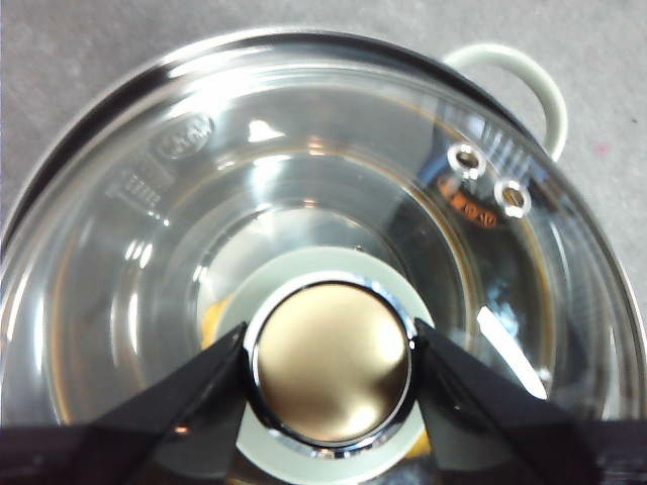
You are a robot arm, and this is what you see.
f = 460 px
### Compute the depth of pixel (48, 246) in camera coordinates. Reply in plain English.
158 mm, roughly.

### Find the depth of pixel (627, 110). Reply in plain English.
357 mm.

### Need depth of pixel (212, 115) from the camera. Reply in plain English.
171 mm.

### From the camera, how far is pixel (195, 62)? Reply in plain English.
I'd estimate 162 mm.

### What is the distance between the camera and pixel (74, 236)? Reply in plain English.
I'd estimate 167 mm.

